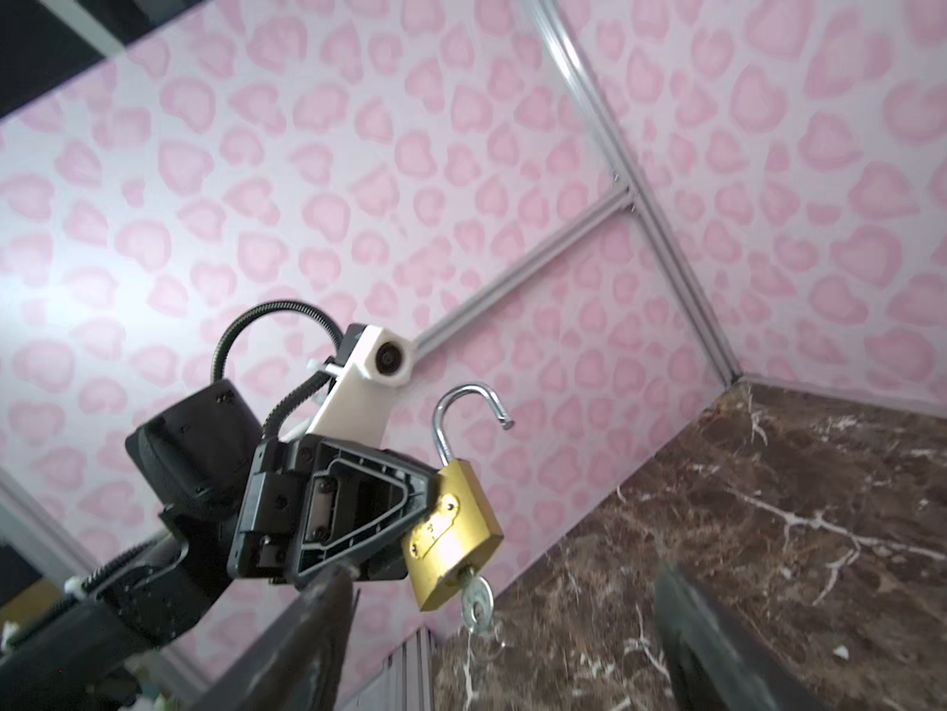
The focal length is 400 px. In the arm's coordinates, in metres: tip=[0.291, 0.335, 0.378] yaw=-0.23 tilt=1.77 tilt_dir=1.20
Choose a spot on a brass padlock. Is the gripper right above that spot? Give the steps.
Brass padlock: pixel (458, 535)
Spot straight below the gripper: below the picture
Offset right in the picture ≈ -0.032 m
Offset up in the picture ≈ 0.065 m
Picture right, in the arm's axes = (cos(yaw), sin(yaw)) = (cos(-0.23), sin(-0.23)) = (0.974, -0.228)
Picture up, in the arm's axes = (-sin(yaw), cos(yaw)) = (0.228, 0.974)
Move = offset right * picture right + offset up * picture up = -0.032 * (0.974, -0.228) + 0.065 * (0.228, 0.974) = (-0.016, 0.071) m
New position = tip + move = (0.291, 0.335) + (-0.016, 0.071) = (0.275, 0.406) m
Length of the move = sqrt((-0.016)^2 + 0.071^2) = 0.073 m
Lined up (within 0.02 m)? 0.073 >= 0.02, so no
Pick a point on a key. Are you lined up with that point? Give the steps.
Key: pixel (476, 606)
Spot straight below the gripper: below the picture
Offset right in the picture ≈ -0.038 m
Offset up in the picture ≈ 0.055 m
Picture right, in the arm's axes = (cos(yaw), sin(yaw)) = (cos(-0.23), sin(-0.23)) = (0.974, -0.228)
Picture up, in the arm's axes = (-sin(yaw), cos(yaw)) = (0.228, 0.974)
Move = offset right * picture right + offset up * picture up = -0.038 * (0.974, -0.228) + 0.055 * (0.228, 0.974) = (-0.024, 0.062) m
New position = tip + move = (0.291, 0.335) + (-0.024, 0.062) = (0.267, 0.397) m
Length of the move = sqrt((-0.024)^2 + 0.062^2) = 0.066 m
Lined up (within 0.02 m)? 0.066 >= 0.02, so no
